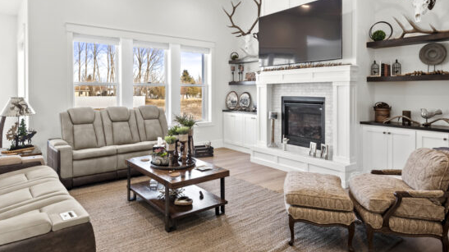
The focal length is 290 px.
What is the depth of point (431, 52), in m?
3.715
